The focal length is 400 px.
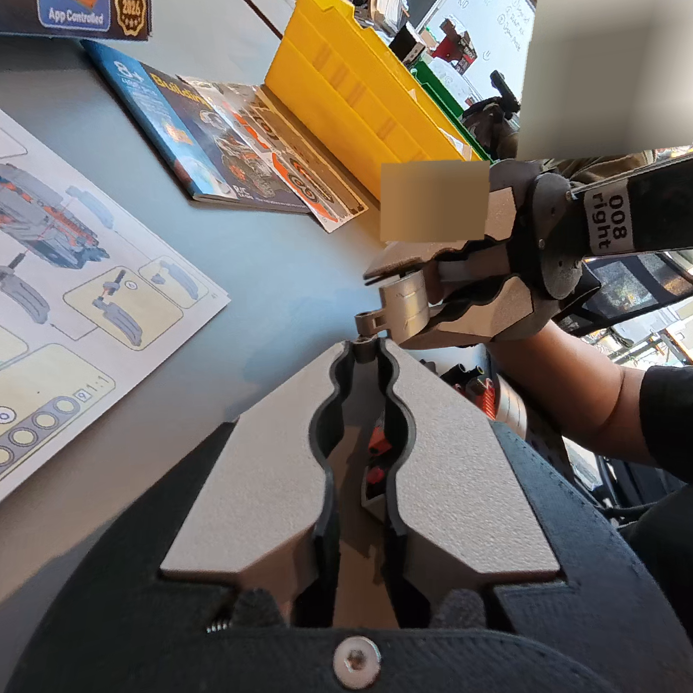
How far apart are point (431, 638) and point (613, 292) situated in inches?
59.38

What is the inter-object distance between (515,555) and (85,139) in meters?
0.273

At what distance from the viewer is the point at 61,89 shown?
0.243m

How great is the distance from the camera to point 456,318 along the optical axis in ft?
0.632

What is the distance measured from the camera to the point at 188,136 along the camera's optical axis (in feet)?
0.958

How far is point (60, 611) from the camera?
0.059m

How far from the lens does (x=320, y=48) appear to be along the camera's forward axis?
1.465 ft

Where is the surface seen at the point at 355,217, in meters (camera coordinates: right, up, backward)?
(0.012, 0.128, -0.426)

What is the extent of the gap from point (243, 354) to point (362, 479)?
0.088 meters

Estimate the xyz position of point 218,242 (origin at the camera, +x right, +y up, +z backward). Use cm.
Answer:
(-7.4, 6.0, -25.2)

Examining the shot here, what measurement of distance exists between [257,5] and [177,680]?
89.2 centimetres

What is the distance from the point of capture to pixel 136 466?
0.142 meters

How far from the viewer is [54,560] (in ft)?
0.371

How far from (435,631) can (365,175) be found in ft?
1.688

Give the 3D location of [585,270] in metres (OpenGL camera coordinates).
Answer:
(0.744, 0.227, -1.229)

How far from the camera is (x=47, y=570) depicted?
0.363 feet

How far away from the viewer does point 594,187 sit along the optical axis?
0.238 metres
